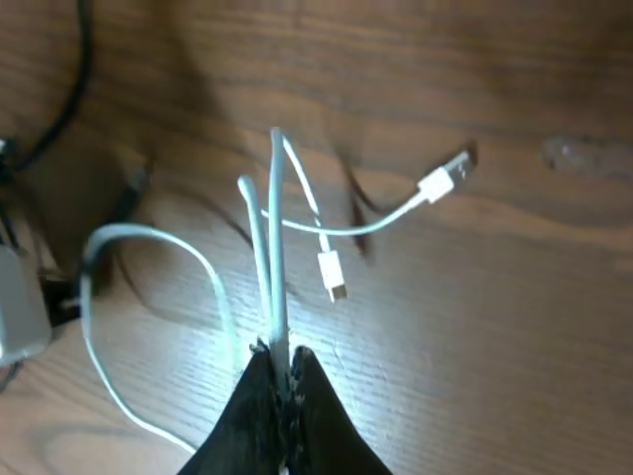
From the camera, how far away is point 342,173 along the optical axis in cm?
22.5

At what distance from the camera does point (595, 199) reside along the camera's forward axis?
8.06 inches

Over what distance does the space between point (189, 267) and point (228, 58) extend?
120 millimetres

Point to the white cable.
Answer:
[277, 226]

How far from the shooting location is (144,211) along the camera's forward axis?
0.251 m

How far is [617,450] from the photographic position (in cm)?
21.7

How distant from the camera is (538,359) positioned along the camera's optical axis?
0.718 ft

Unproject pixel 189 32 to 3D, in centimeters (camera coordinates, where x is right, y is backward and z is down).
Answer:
(-7.1, -23.1, -11.4)

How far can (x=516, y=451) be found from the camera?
8.94 inches

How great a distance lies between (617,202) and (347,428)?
0.196 meters

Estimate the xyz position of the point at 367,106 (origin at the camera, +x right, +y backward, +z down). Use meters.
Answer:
(0.025, -0.218, -0.066)

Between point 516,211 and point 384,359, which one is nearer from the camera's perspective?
point 516,211

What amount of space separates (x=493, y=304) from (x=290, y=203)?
0.373 feet

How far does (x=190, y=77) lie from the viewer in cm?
23.4

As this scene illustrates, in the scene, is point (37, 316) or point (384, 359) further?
point (384, 359)

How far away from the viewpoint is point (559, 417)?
8.68 inches

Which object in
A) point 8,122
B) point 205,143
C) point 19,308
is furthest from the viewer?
point 8,122

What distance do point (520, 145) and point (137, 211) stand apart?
0.688 ft
